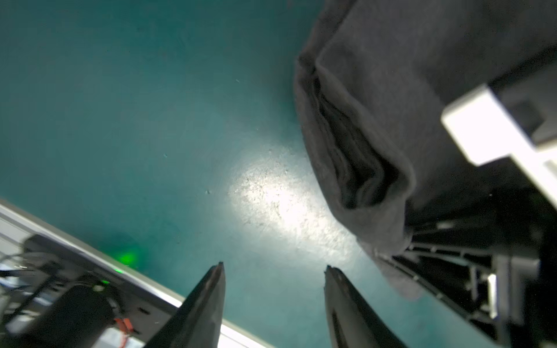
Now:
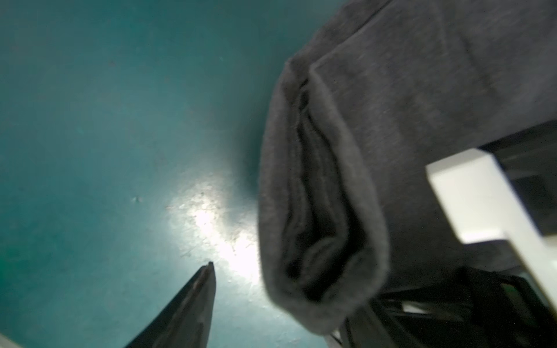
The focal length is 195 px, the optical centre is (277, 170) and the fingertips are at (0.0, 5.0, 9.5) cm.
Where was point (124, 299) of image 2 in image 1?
[216, 255]
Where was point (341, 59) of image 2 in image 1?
[339, 45]
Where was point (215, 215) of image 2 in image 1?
[260, 192]
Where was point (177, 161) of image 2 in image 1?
[226, 161]
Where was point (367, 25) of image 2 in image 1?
[353, 8]
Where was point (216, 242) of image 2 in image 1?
[265, 211]
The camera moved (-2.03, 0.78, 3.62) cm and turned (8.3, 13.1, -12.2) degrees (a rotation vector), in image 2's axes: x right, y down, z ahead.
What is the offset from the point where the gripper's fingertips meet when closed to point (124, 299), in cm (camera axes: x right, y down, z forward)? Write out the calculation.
Match in image 1: (216, 255)
Lens distortion: small
Corrected for the turn = (216, 255) rotated by (-8.3, -13.1, 12.2) degrees = (130, 281)
Shift in y = 281 − 299 = -18 px
Pixels from centre = 281 − 170 = 111 px
Depth = (focal length × move down − pixels from centre × move ahead) / shift = (195 × 0.78 − 111 × 3.62) / (-18) = (152.1 − 401.82) / (-18) = -249.72 / (-18) = 13.9 cm
Right of the camera ≈ -10.9 cm
Down from the camera ≈ 8.6 cm
From the fingertips = (right, down, depth) − fingertips = (-10.9, 8.6, 13.9) − (0.0, 5.0, 9.5) = (-10.9, 3.6, 4.4) cm
Between the fingers? no
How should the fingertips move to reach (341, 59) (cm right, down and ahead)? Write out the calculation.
Match in image 1: (339, 45)
Lens distortion: small
Corrected for the turn = (339, 45) rotated by (-8.3, -13.1, 12.2) degrees = (309, 96)
Shift in y = 96 − 59 = 37 px
Pixels from centre = 96 − 170 = -74 px
Depth = (focal length × move down − pixels from centre × move ahead) / shift = (195 × 0.78 − (-74) × 3.62) / 37 = (152.1 − (-267.88)) / 37 = 419.98 / 37 = 11.4 cm
Right of the camera ≈ 3.8 cm
Down from the camera ≈ -6.1 cm
From the fingertips = (right, down, depth) − fingertips = (3.8, -6.1, 11.4) − (0.0, 5.0, 9.5) = (3.8, -11.1, 1.9) cm
Between the fingers? no
